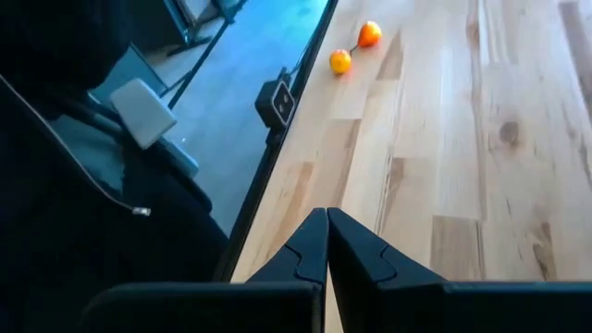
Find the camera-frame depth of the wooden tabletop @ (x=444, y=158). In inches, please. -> ~12.1 inches.
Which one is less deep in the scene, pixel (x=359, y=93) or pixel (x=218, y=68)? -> Pixel (x=359, y=93).
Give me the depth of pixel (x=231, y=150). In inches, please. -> ~63.1 inches.
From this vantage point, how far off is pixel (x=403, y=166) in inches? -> ~12.5 inches.
